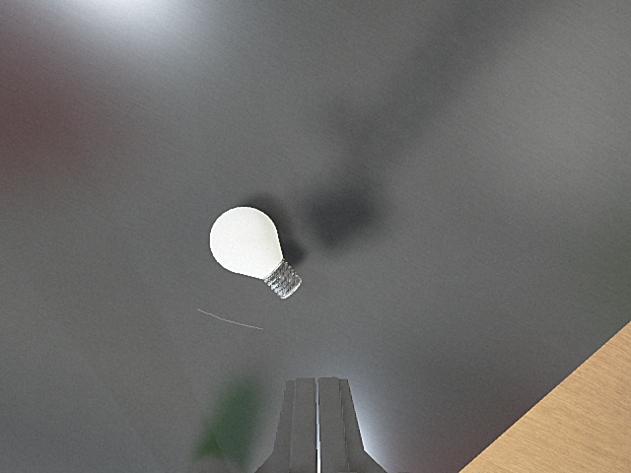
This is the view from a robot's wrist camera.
- the bulb @ (252, 248) or the spot at (223, 394) farther away: The spot at (223, 394)
- camera-to-spot at (133, 259) distance: 19.4 cm
- farther from lens, the spot at (120, 471) or the spot at (577, 346): The spot at (120, 471)
- the spot at (29, 193) depth (from camera): 18.3 cm
- estimated depth of the spot at (88, 129): 16.7 cm
- distance camera to the spot at (175, 40): 14.8 cm
- the spot at (88, 129) → the spot at (29, 193) length: 6.1 cm
